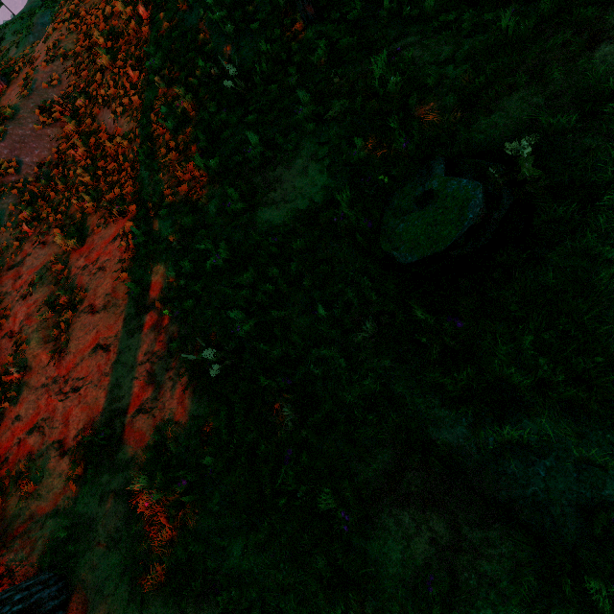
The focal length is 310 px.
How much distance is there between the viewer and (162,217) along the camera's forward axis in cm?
675

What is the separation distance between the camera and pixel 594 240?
2.70 m

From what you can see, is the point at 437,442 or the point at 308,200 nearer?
the point at 437,442

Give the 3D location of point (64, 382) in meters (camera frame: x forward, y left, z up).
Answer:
(6.76, 5.34, -1.66)

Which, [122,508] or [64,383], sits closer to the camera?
[122,508]

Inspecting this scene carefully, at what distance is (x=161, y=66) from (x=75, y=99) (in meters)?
5.74

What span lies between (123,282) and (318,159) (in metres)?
5.27

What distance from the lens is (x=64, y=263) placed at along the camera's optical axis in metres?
8.78

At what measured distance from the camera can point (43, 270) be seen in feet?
29.1

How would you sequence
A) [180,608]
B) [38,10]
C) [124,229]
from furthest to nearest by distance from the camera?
[38,10] > [124,229] > [180,608]

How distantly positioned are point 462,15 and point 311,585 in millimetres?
8297

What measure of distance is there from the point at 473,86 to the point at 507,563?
5184mm

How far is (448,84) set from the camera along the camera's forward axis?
405 centimetres

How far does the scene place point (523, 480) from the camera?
2842 mm

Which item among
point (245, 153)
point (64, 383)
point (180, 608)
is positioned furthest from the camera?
point (64, 383)

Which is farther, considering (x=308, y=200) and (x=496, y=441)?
(x=308, y=200)

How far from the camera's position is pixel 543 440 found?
262 centimetres

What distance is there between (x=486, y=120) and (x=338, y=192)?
6.55 ft

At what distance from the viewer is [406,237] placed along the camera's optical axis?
11.1 feet

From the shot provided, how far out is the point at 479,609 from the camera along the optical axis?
2.81 meters

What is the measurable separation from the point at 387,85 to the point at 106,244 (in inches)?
300

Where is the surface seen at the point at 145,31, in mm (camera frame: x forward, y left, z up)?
(8883, 4677, 7981)

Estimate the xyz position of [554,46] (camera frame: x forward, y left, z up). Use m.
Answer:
(3.44, -2.77, 2.92)
